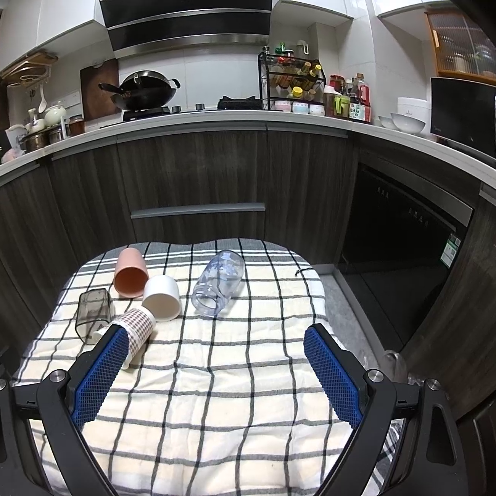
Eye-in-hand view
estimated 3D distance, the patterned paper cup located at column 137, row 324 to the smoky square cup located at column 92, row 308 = 4 inches.
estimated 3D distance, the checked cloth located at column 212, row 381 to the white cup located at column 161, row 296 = 6 inches.
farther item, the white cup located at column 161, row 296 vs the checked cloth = The white cup.
